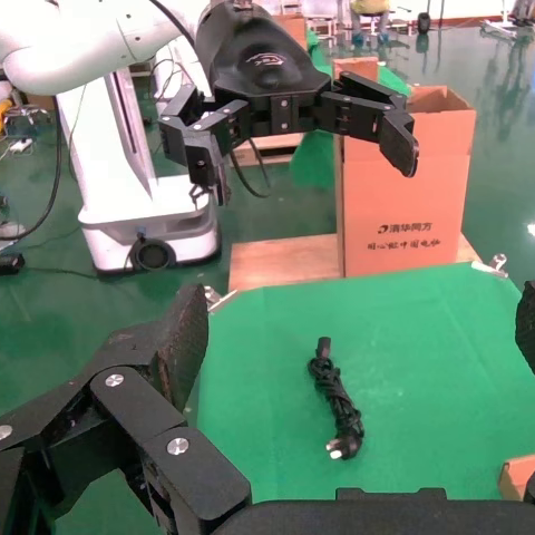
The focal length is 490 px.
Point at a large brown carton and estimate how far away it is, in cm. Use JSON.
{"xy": [398, 211], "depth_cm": 155.9}
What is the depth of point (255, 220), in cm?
258.6
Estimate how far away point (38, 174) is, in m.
3.121
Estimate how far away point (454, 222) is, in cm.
160.7
